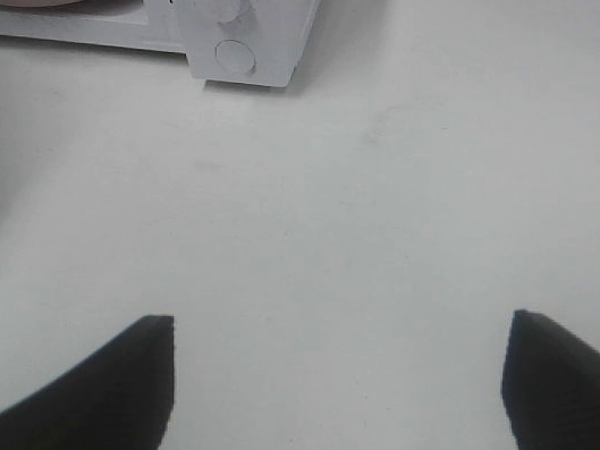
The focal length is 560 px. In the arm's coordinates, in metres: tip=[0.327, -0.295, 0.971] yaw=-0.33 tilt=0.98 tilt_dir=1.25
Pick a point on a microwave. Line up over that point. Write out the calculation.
Microwave: pixel (254, 13)
Where the gripper would land: below the picture
Error right in the picture: about -0.064 m
Error up in the picture: about 0.354 m
Picture right, in the arm's axes = (cos(yaw), sin(yaw)) = (cos(-0.33), sin(-0.33)) = (0.946, -0.324)
Picture up, in the arm's axes = (-sin(yaw), cos(yaw)) = (0.324, 0.946)
Move = error right * picture right + error up * picture up = -0.064 * (0.946, -0.324) + 0.354 * (0.324, 0.946) = (0.054, 0.356) m
New position = tip + move = (0.327, -0.295) + (0.054, 0.356) = (0.381, 0.061) m
Length of the move = sqrt(0.054^2 + 0.356^2) = 0.360 m
Lined up to begin with (within 0.02 m)? 0.360 >= 0.02, so no
